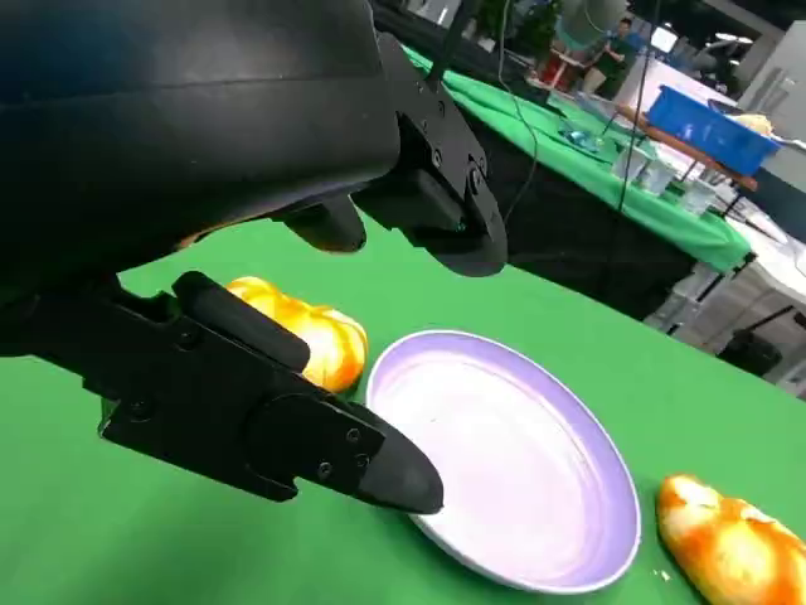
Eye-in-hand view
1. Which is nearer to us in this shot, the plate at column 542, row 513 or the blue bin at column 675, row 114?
the plate
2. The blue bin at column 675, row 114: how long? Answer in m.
approx. 0.226 m
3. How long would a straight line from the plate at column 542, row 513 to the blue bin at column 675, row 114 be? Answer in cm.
approx. 90.5 cm
